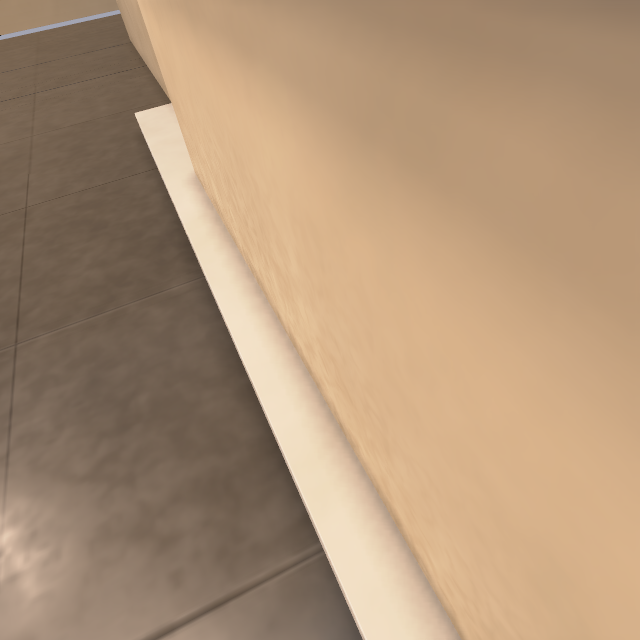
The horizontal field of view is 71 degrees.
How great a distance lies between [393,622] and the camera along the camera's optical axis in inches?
16.79

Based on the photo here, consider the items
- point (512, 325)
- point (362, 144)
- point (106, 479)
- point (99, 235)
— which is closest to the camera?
point (512, 325)

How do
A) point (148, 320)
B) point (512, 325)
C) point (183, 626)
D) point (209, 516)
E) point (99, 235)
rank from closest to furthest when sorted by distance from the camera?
point (512, 325), point (183, 626), point (209, 516), point (148, 320), point (99, 235)

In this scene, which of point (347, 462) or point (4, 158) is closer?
point (347, 462)

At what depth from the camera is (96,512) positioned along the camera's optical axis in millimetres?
602

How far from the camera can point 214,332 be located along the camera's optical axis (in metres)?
0.819

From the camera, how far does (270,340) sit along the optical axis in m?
0.706

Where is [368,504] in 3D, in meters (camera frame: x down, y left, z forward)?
(0.210, -0.055, 0.508)

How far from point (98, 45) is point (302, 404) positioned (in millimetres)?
2959

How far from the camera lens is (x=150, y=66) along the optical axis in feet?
6.640

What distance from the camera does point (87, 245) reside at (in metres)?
1.083

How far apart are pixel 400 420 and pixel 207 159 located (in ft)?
2.153

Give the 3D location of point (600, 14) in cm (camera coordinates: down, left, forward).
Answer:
(-6.5, -6.0, 9.5)

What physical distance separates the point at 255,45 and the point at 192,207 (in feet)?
2.502

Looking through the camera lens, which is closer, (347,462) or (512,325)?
(512,325)

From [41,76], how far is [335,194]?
2723mm

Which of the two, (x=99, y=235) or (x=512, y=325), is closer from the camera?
(x=512, y=325)

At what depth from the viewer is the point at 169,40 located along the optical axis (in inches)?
27.08

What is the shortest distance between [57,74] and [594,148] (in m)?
2.847

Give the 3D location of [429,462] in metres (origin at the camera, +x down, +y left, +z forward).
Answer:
(0.098, -0.075, 0.307)

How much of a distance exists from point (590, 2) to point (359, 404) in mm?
370

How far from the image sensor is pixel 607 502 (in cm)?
15.2

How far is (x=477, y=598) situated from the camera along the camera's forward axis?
32.2 cm
